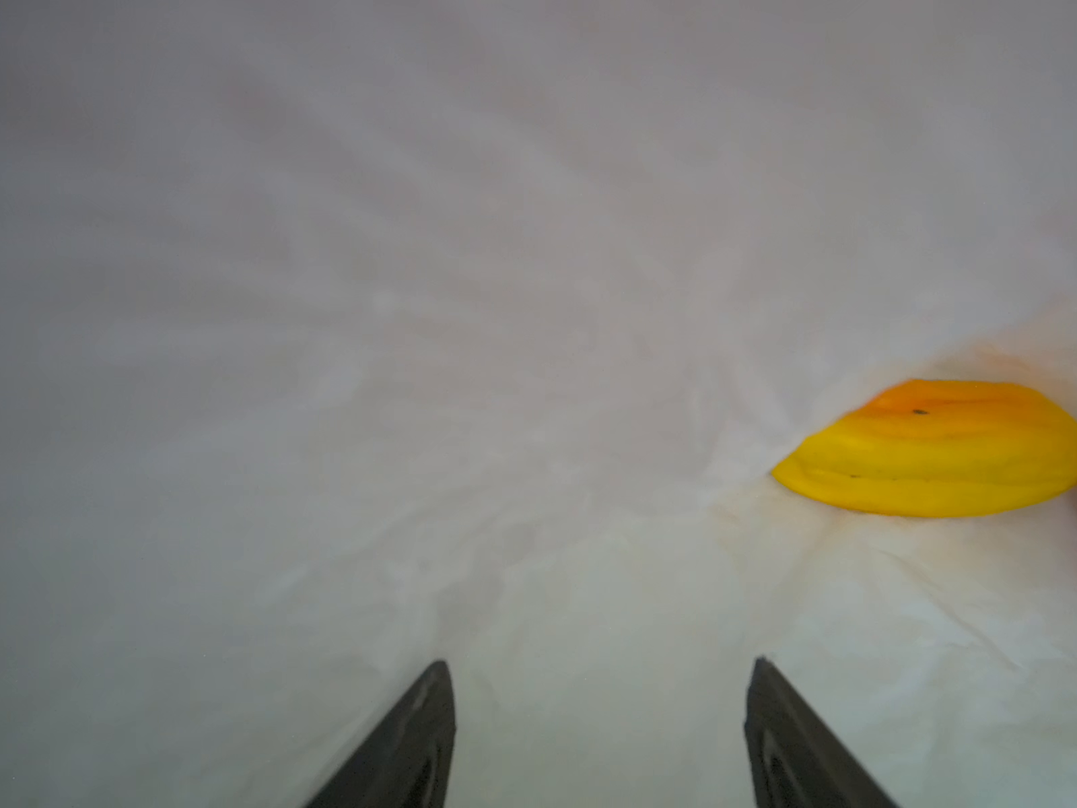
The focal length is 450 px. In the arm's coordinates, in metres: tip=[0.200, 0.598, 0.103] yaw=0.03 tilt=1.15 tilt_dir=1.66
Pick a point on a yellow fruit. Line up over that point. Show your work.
Yellow fruit: pixel (935, 452)
Going straight down, the gripper lands at: (623, 744)
Offset right in the picture: about 0.131 m
Offset up in the picture: about 0.085 m
Picture right, in the arm's axes = (cos(yaw), sin(yaw)) = (cos(0.03), sin(0.03)) = (1.000, 0.030)
Picture up, in the arm's axes = (-sin(yaw), cos(yaw)) = (-0.030, 1.000)
Move = offset right * picture right + offset up * picture up = 0.131 * (1.000, 0.030) + 0.085 * (-0.030, 1.000) = (0.128, 0.089) m
Goal = tip + move = (0.200, 0.598) + (0.128, 0.089) = (0.328, 0.687) m
Distance to move = sqrt(0.128^2 + 0.089^2) = 0.156 m
Lined up to begin with (within 0.02 m)? 0.156 >= 0.02, so no
